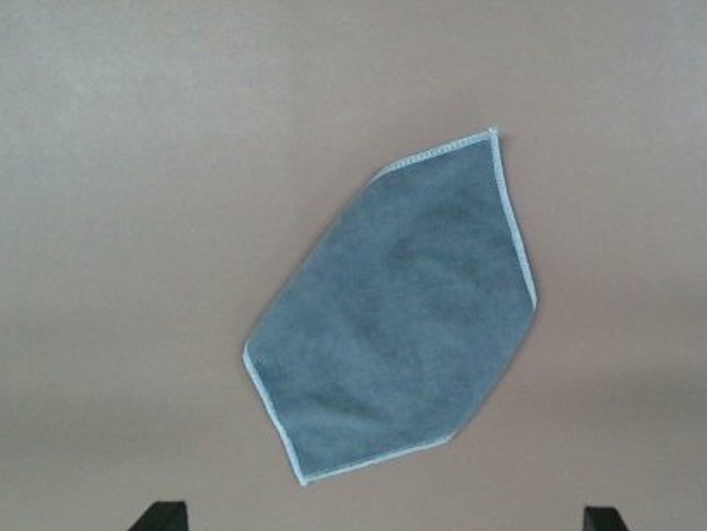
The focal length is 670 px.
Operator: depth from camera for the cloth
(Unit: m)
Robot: 0.549 meters
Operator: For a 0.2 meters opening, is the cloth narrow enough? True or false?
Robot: false
